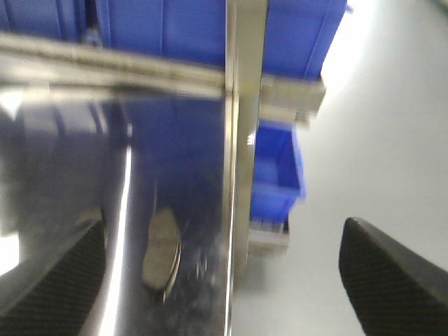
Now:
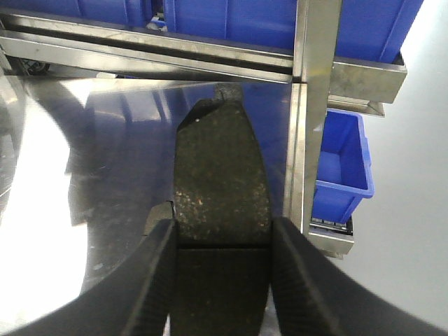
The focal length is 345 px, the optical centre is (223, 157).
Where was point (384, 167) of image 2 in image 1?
[318, 174]
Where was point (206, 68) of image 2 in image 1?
[142, 80]
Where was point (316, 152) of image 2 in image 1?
[250, 160]
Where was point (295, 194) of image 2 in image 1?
[226, 197]
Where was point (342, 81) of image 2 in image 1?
[270, 94]
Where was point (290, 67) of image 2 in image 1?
[223, 80]
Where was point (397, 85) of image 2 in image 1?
[318, 98]
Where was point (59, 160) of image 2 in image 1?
out of view
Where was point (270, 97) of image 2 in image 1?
[204, 109]
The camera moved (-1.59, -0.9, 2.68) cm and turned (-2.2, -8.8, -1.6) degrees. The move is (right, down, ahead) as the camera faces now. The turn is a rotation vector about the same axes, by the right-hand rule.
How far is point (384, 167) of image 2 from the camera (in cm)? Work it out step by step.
Match in image 1: (318, 174)
Lens distortion: small
With the camera's turn undone = (318, 174) rotated by (2.2, 8.8, 1.6) degrees = (377, 165)
Disparity in x = 377 − 384 = -7 px, too small to triangulate
Depth by eye ≈ 154.6 cm
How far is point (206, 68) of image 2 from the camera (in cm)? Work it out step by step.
Match in image 1: (142, 80)
Lens distortion: small
With the camera's turn undone = (142, 80) rotated by (2.2, 8.8, 1.6) degrees = (198, 66)
Disparity in x = 198 − 206 = -8 px, too small to triangulate
Depth by eye ≈ 62.6 cm
